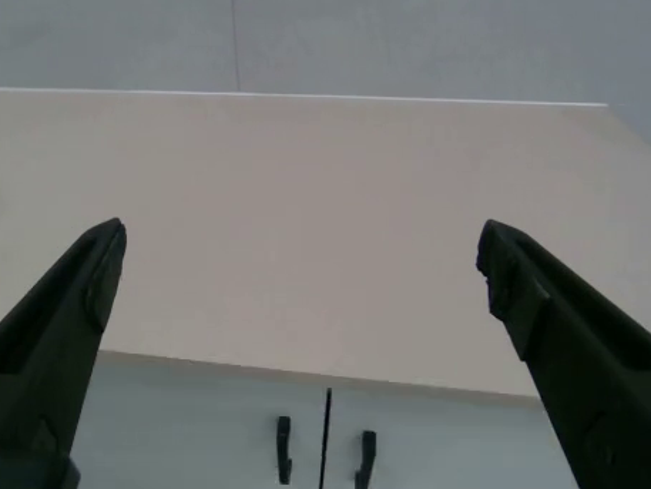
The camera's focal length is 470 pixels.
The depth at the point at x=312, y=131 is 646 mm.
The estimated distance from the point at x=379, y=91 to the point at x=237, y=417 is 550 mm.
Taking depth into account, the point at x=36, y=425 and the point at x=312, y=131 are 607 mm apart.
Seen from the camera, the point at x=237, y=417 lies at a depth of 414 mm.
Looking at the point at x=36, y=425 and the point at x=379, y=91, the camera sits closer to the point at x=36, y=425.
The point at x=151, y=227 has a depth from the camera of 467 mm.
The 3D distance between the point at x=258, y=238 and the point at x=151, y=227 comes to 114 mm.
